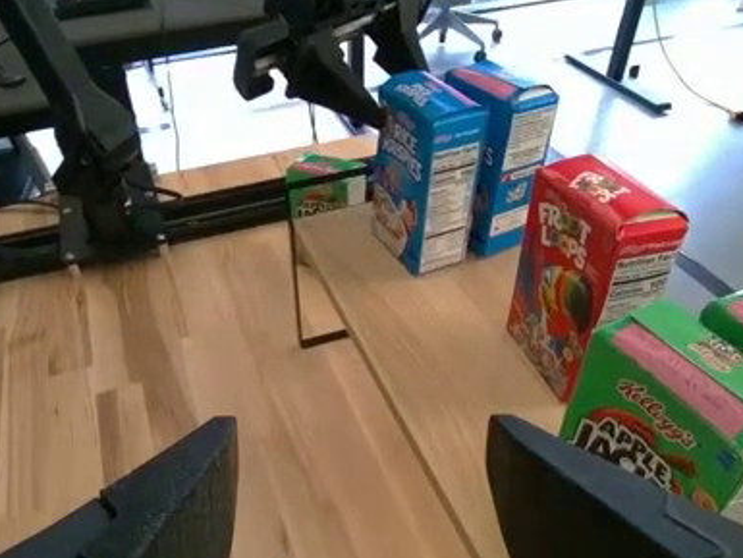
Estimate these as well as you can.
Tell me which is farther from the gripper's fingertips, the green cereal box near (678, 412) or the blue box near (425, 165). blue box
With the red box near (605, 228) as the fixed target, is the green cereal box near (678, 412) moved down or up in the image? up
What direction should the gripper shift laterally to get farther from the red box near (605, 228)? left
